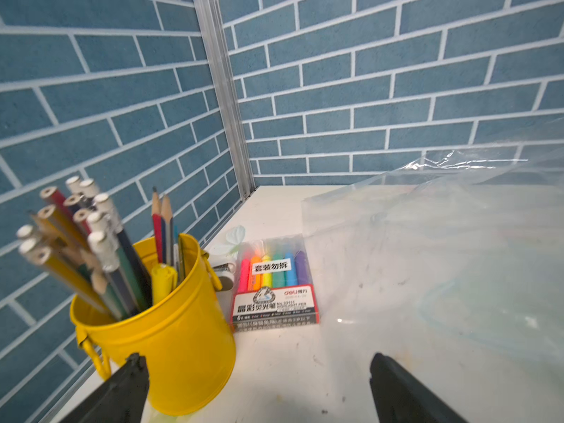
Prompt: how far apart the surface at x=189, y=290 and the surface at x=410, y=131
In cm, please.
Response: Looks like 42.2 centimeters.

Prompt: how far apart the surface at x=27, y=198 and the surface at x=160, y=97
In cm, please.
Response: Looks like 24.2 centimeters.

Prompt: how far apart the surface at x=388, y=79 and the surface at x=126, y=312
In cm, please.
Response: Looks like 44.4 centimeters.

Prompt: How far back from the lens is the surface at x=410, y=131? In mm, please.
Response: I'd say 423 millimeters.

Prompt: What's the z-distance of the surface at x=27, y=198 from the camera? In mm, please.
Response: Estimated at 225 millimeters.

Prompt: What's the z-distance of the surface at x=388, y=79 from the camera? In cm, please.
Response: 39.3 centimeters.

